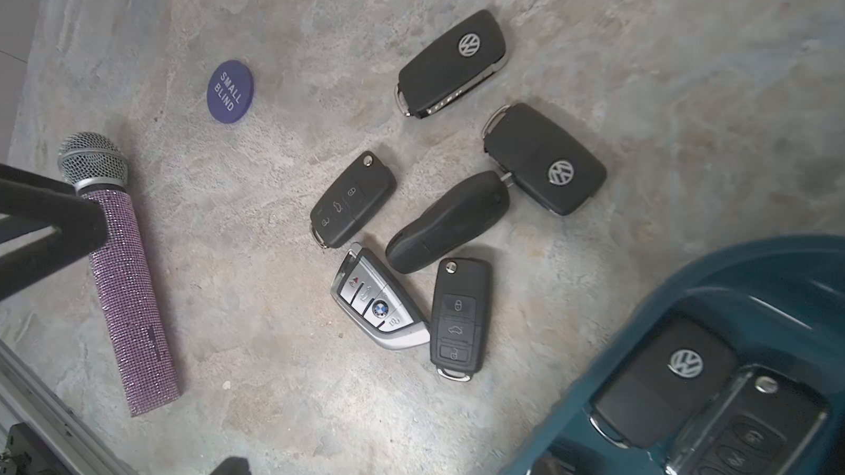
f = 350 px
> What distance separates the purple round disc at 230,87 from the camera?
a. 14cm b. 31cm c. 21cm
b. 31cm
> Give me the longest visible dimension of the smooth black car key at 472,206.
a. 72cm b. 35cm c. 8cm d. 17cm
c. 8cm
> To grasp the smooth black car key at 472,206, what opening width is needed?
a. 3cm b. 6cm
a. 3cm
> Could you work out the distance between the black flip key at 461,298 and the smooth black car key at 472,206?
a. 2cm b. 5cm c. 8cm d. 3cm
b. 5cm
> distance camera the black flip key at 461,298
a. 45cm b. 21cm c. 94cm d. 198cm
b. 21cm
